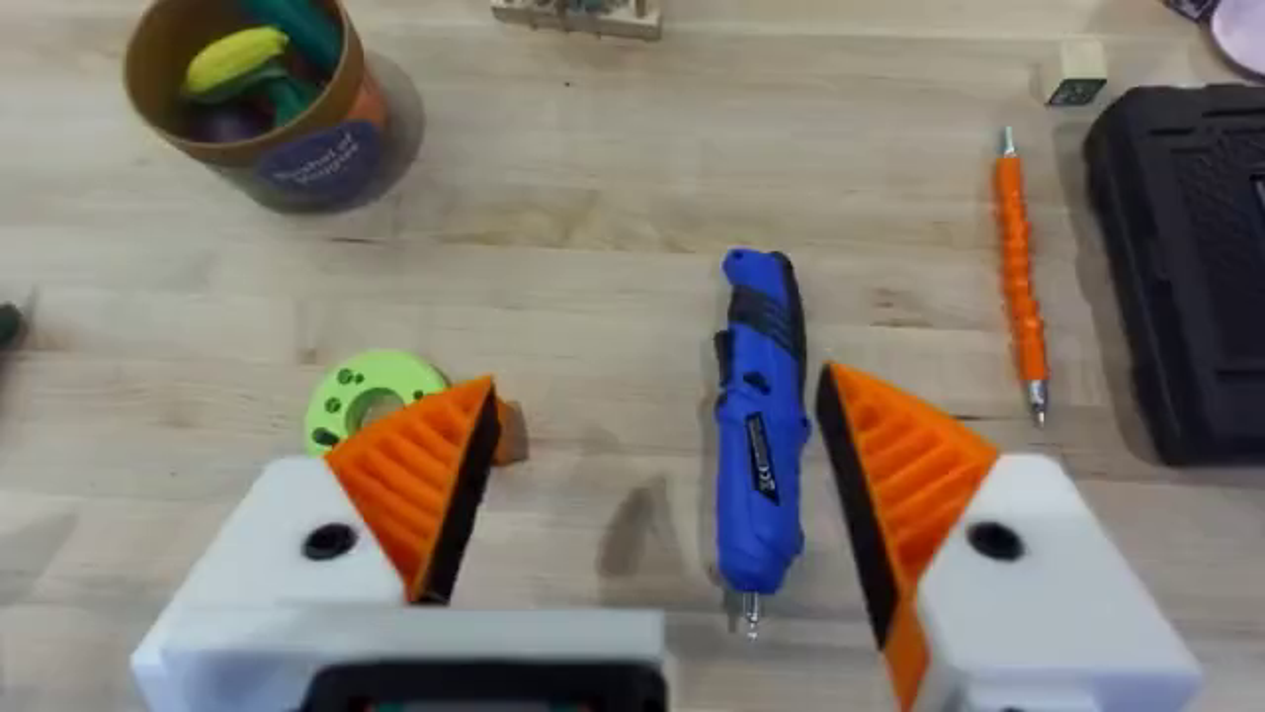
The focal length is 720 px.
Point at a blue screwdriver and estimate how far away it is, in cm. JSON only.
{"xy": [761, 406], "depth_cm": 41.1}
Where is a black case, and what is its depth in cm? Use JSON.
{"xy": [1186, 269], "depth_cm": 41.2}
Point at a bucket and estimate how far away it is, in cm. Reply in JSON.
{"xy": [267, 99], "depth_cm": 46.1}
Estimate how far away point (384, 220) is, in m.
0.503
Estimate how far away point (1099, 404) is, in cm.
44.7
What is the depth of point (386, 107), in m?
0.532
